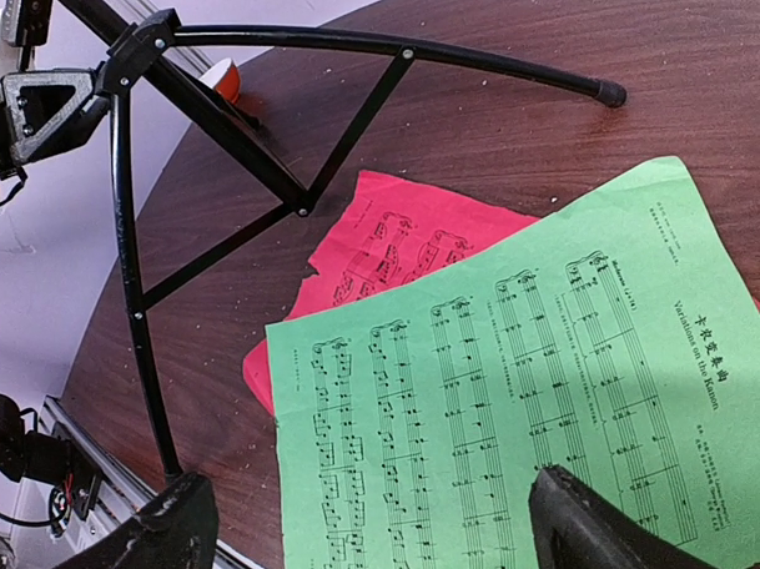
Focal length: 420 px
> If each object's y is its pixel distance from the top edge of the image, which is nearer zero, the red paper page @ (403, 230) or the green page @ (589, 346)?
The red paper page.
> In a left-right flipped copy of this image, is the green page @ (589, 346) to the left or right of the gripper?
Left.
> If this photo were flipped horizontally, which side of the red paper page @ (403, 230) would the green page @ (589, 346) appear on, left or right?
Left.
